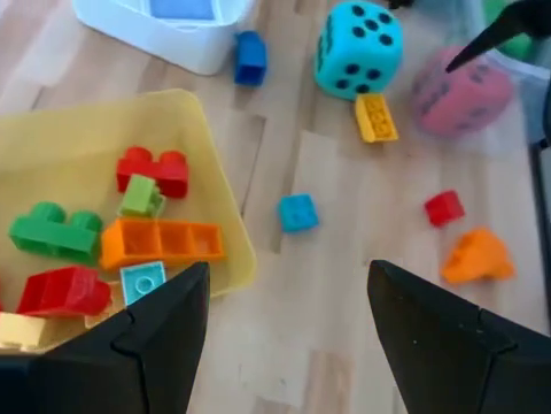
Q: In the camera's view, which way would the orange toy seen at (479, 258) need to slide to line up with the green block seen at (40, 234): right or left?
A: left
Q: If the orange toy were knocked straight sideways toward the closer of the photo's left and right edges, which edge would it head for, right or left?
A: right
